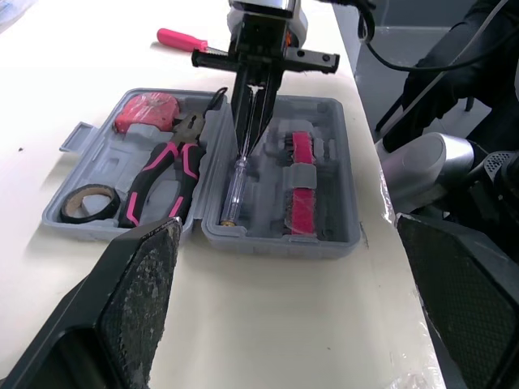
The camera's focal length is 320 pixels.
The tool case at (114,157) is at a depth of 29.8 cm.
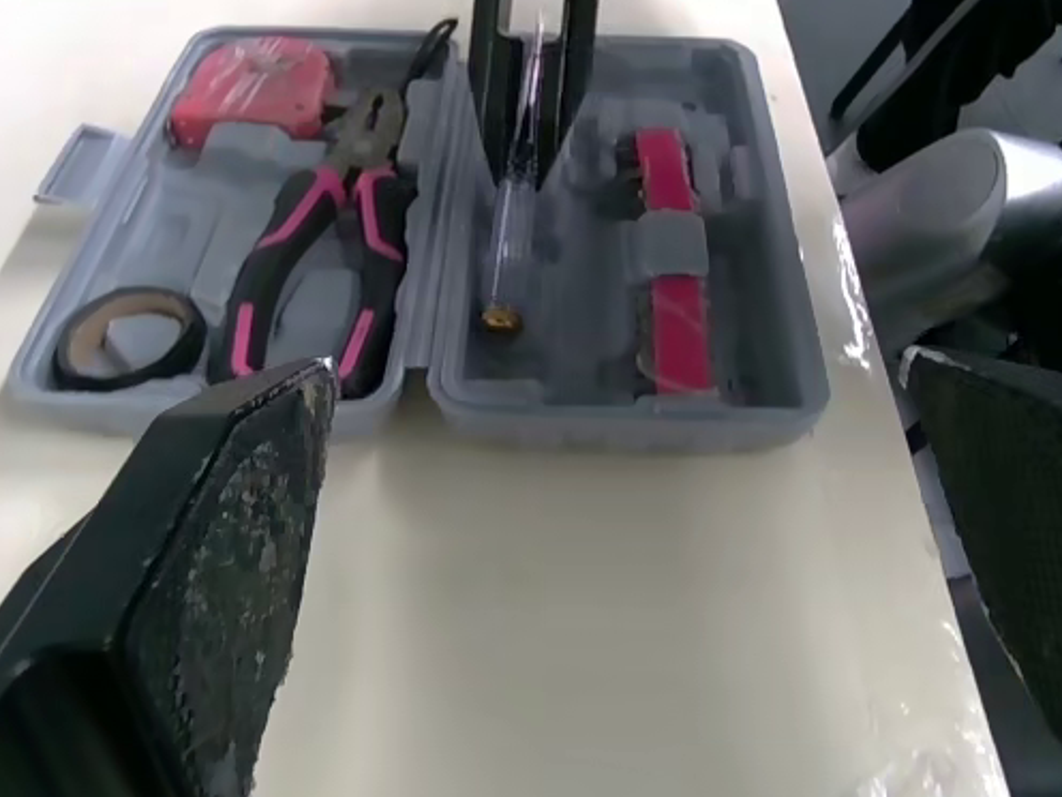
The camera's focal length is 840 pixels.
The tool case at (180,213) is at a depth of 31.1 cm.
